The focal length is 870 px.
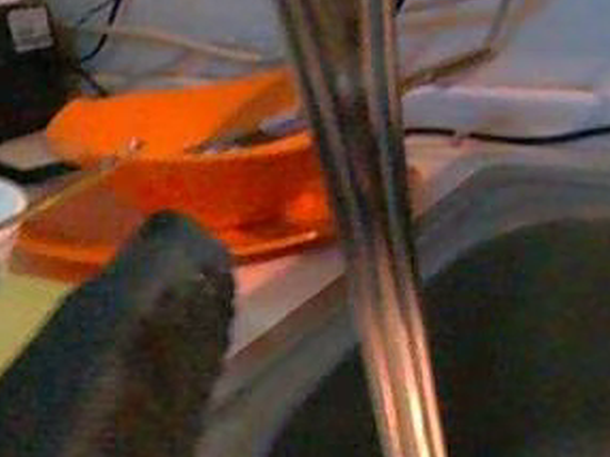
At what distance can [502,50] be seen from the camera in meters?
0.575

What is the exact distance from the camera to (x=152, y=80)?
0.749m

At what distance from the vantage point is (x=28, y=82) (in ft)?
2.457

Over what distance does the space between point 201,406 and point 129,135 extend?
18.49 inches

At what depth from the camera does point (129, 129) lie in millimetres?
544

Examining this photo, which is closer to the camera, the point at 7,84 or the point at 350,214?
the point at 350,214

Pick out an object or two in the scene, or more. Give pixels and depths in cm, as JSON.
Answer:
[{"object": "hanging utensil", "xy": [348, 120], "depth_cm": 9.1}]

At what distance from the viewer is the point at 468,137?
1.946ft

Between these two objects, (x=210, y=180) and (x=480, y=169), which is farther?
(x=480, y=169)

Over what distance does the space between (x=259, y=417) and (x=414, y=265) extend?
0.713ft

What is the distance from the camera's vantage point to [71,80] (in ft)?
2.567

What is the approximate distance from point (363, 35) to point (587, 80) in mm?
504

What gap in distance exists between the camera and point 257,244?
44.6 centimetres

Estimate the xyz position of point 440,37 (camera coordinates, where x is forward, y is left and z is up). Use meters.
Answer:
(0.588, -0.094, 0.134)

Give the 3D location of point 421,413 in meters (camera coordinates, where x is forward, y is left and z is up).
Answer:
(0.103, -0.014, -0.022)

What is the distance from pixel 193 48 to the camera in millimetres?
714

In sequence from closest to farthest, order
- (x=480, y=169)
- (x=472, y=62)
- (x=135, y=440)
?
(x=135, y=440) < (x=472, y=62) < (x=480, y=169)

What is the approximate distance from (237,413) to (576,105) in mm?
352
